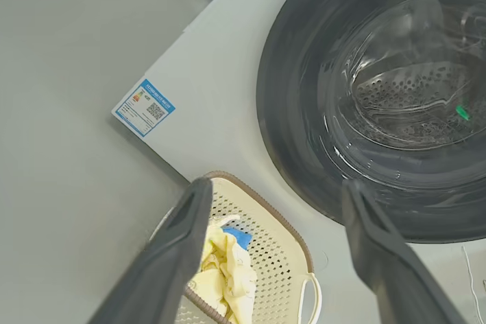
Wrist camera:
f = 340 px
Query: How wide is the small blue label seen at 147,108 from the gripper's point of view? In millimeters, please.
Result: 65 mm
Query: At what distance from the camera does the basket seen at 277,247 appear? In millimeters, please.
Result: 651 mm
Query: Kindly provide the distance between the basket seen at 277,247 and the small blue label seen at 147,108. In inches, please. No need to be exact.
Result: 14 in
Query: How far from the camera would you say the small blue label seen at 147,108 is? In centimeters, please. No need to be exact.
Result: 56 cm
